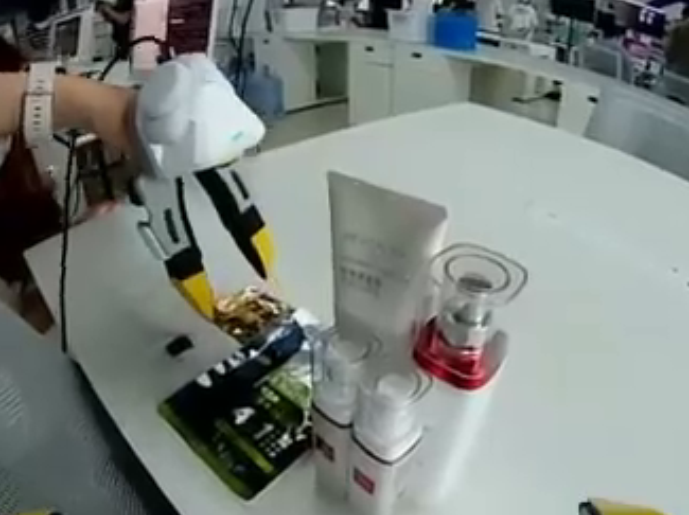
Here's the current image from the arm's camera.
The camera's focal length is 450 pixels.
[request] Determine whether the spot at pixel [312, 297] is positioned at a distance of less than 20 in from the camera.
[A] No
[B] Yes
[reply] B
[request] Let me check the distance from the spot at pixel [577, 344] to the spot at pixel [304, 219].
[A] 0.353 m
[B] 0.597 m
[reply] A
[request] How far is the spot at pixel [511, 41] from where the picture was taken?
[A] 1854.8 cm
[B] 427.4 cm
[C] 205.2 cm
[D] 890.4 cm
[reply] B
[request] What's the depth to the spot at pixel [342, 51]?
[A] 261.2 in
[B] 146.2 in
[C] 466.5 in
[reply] B
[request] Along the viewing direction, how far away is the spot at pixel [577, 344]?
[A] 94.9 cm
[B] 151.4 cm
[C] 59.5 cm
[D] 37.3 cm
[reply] D
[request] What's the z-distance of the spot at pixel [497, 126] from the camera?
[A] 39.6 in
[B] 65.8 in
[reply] A
